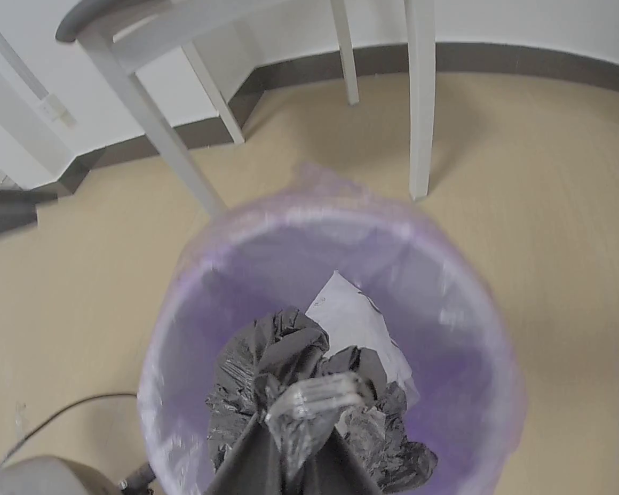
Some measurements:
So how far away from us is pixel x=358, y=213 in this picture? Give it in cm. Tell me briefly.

I'd say 19.5 cm.

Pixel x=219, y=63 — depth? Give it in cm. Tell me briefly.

Somewhere near 63.6 cm.

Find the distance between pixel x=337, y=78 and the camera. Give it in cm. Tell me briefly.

Pixel x=337, y=78 sits about 79.1 cm away.

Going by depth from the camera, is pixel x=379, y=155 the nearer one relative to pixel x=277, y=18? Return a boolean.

True

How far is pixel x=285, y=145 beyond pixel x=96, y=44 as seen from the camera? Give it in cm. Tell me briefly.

47.2 cm behind.

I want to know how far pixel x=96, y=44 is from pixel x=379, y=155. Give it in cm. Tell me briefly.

51.8 cm or so.

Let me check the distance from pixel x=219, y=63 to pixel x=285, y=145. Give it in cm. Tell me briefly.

~29.9 cm

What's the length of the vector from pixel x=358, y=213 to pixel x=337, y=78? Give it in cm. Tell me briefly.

Approximately 78.3 cm.

